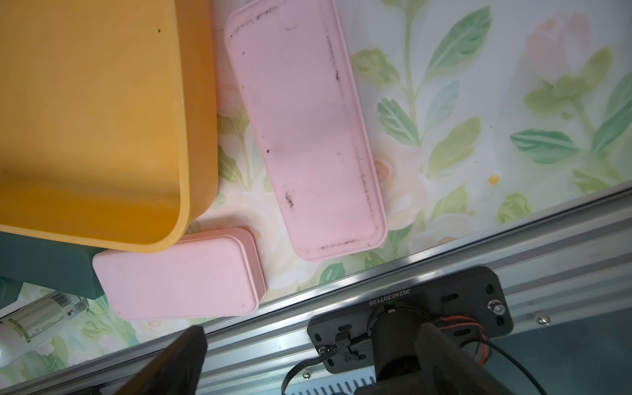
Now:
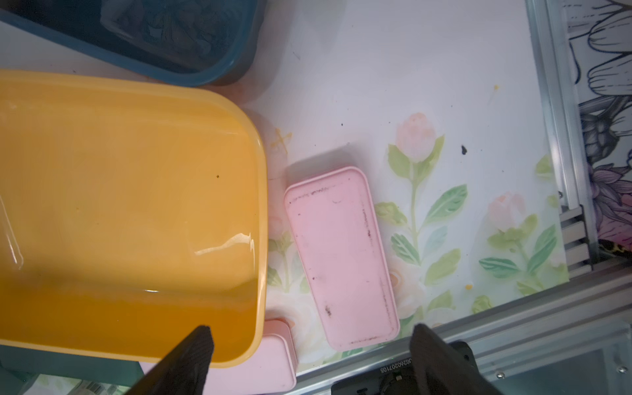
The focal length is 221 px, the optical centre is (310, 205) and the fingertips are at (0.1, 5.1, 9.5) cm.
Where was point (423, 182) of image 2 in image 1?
[421, 11]
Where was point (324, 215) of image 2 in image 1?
[275, 50]
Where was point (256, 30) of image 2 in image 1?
out of view
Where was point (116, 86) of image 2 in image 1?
out of view
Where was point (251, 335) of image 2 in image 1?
[176, 214]
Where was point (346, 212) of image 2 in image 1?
[304, 43]
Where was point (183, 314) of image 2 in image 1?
[125, 209]
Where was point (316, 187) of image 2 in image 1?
[262, 7]
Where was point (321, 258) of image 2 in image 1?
[275, 120]
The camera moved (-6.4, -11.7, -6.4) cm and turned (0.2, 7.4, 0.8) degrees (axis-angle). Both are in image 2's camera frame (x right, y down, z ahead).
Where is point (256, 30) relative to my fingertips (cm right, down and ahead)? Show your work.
Match in image 1: out of view, so can't triangulate
Depth by eye ≈ 19.0 cm
Right of the camera ≈ -4.6 cm
Down from the camera ≈ -14.1 cm
Offset = (right, down, depth) − fingertips = (-4.6, -14.1, 19.0) − (0.1, 5.1, 9.5) = (-4.7, -19.2, 9.5) cm
Between the fingers? no
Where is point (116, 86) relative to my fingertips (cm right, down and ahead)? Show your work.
Match in image 1: out of view, so can't triangulate
Depth by eye ≈ 16.0 cm
Right of the camera ≈ -14.1 cm
Down from the camera ≈ -8.1 cm
Offset = (right, down, depth) − fingertips = (-14.1, -8.1, 16.0) − (0.1, 5.1, 9.5) = (-14.2, -13.2, 6.5) cm
Between the fingers? no
